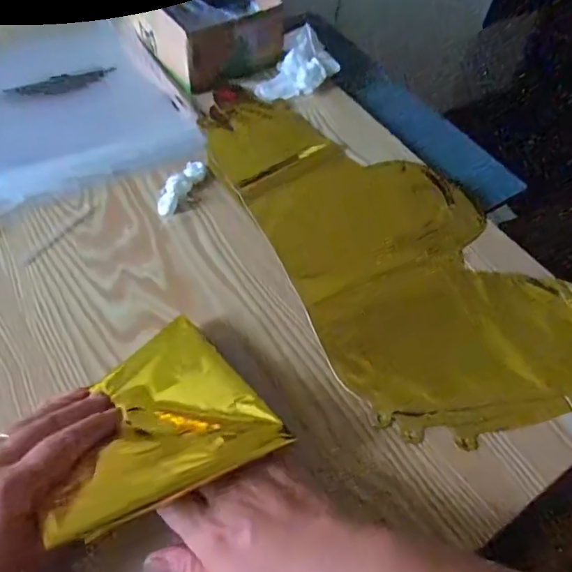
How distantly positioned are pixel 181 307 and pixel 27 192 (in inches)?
7.56

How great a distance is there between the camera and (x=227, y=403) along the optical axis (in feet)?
1.030

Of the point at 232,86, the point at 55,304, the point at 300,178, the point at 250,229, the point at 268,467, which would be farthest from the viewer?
the point at 232,86

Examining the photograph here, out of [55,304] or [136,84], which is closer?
[55,304]

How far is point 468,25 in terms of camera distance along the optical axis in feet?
1.535

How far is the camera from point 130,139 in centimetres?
50.6

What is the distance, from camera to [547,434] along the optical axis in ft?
1.152

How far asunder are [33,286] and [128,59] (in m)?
0.299

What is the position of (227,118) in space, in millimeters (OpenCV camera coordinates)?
(-63, -180, 527)

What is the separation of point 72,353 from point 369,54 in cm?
44.3

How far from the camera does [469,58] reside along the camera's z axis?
1.576 feet

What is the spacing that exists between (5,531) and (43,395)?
0.114m

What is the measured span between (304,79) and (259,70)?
0.052 m

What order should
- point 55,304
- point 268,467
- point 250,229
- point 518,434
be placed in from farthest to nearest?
point 250,229
point 55,304
point 518,434
point 268,467

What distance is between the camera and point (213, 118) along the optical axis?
524 mm

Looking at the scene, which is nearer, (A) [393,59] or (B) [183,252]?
(B) [183,252]

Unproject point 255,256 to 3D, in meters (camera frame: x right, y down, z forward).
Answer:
(-0.026, -0.026, 0.427)

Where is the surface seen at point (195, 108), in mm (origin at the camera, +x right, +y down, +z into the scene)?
(-98, -192, 530)

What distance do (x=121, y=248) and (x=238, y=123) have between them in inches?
7.86

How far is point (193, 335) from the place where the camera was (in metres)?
0.359

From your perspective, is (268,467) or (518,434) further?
(518,434)

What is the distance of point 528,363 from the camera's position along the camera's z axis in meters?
0.389

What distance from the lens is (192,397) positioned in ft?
1.054
